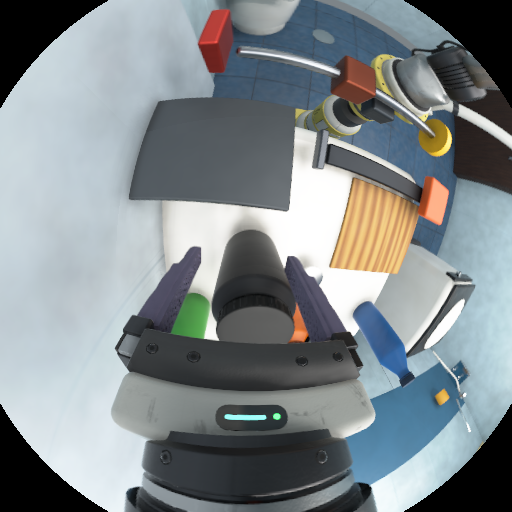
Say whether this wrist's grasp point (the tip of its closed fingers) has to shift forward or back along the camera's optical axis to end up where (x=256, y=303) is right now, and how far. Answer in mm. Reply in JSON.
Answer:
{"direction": "back", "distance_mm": 28}

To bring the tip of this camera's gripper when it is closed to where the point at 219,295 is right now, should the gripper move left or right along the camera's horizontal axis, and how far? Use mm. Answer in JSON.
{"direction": "left", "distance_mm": 24}

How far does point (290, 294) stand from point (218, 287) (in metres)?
0.07

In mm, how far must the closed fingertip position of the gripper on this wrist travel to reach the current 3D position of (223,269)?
43

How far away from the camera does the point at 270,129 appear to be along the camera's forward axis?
174mm

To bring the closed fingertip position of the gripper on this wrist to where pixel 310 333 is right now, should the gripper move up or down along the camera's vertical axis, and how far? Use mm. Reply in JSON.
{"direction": "down", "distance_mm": 44}

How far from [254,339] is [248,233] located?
0.16 m

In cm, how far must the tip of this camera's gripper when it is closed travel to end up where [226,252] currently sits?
8.4

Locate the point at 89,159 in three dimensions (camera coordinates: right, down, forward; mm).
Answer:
(-141, -82, 87)

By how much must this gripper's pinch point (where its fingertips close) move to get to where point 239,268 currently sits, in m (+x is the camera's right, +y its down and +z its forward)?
(-0.005, 0.010, 0.010)

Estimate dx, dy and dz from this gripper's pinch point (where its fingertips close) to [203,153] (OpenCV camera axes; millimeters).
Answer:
(-47, -117, 2)

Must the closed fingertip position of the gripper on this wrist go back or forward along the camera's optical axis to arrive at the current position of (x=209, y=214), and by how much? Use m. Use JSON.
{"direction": "forward", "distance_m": 0.113}

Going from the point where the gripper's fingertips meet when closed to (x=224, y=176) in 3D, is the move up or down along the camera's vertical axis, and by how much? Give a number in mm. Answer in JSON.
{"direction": "up", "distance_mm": 88}

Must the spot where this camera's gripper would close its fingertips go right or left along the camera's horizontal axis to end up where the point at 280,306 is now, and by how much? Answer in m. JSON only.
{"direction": "right", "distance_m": 0.032}

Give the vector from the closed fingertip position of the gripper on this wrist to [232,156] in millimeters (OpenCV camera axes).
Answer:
(-14, -112, 6)

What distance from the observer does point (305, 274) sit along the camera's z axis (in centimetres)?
13.5

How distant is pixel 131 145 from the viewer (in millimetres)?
141

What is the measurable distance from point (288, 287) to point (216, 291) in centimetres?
7.1

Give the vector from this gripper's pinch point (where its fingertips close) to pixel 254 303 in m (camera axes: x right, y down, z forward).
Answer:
(0.010, 0.035, -0.028)

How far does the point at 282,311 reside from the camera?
0.467 ft
